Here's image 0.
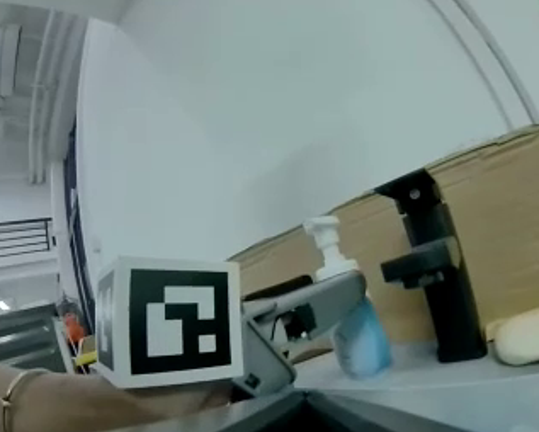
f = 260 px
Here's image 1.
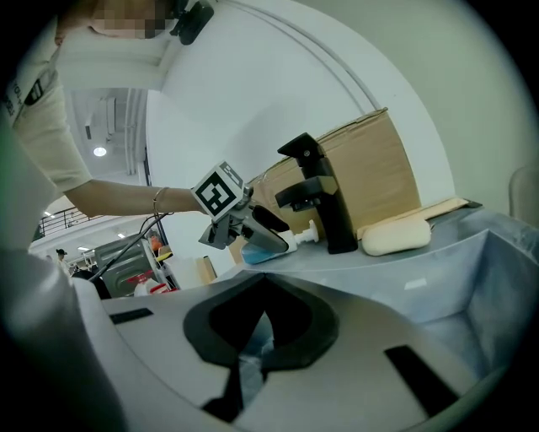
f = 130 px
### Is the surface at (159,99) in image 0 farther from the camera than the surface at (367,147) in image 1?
Yes

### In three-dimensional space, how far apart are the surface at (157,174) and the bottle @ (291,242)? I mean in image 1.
Around 1921 millimetres

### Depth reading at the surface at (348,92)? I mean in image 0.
Around 395 millimetres

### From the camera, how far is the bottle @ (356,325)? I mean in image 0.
Around 221 millimetres

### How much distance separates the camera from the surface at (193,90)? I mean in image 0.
Around 721 millimetres

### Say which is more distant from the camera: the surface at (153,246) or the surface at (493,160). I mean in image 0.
The surface at (153,246)

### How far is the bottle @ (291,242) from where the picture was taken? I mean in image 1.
Around 252 millimetres

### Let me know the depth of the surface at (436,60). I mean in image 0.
Around 299 millimetres

